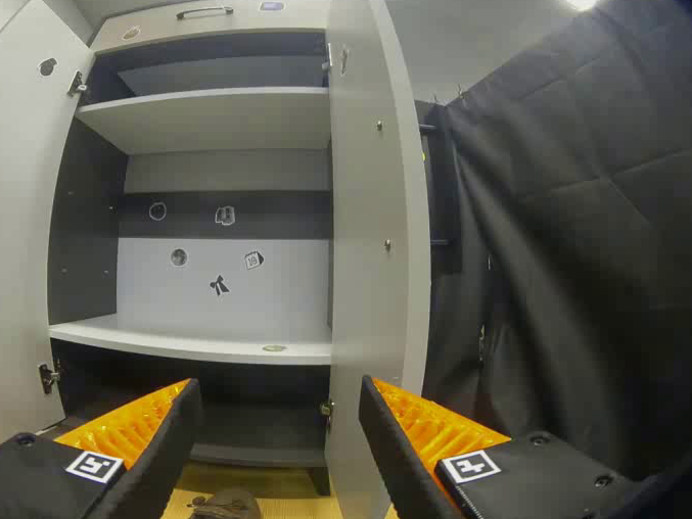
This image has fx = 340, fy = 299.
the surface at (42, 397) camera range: 11 inches
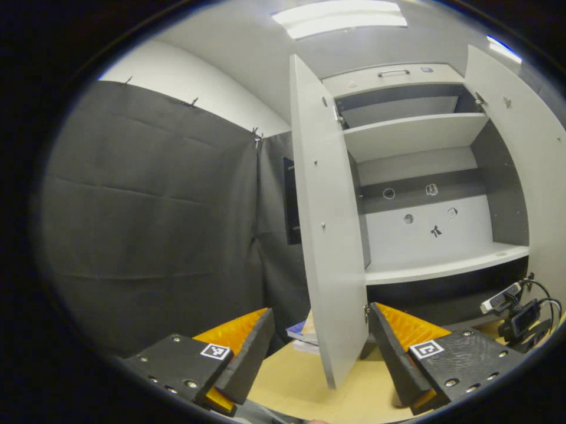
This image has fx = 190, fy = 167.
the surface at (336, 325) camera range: 9 inches
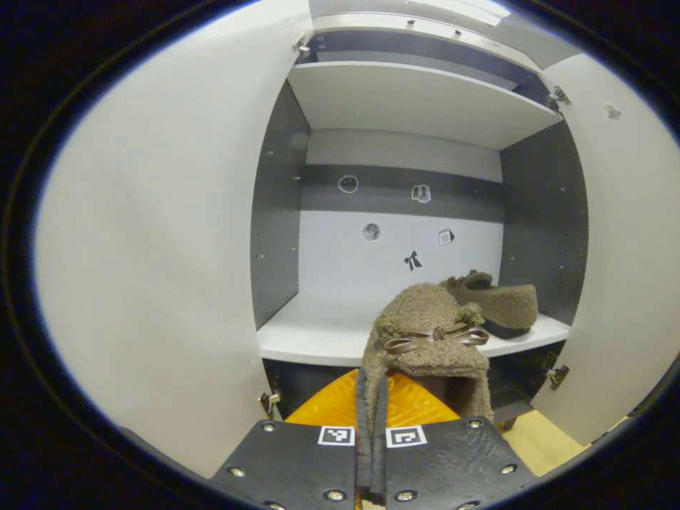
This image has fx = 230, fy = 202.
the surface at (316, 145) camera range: 15 inches
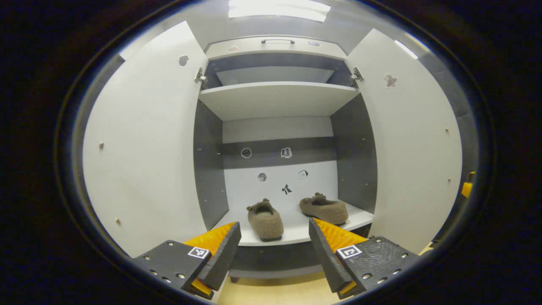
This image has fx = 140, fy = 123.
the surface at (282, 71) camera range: 18 inches
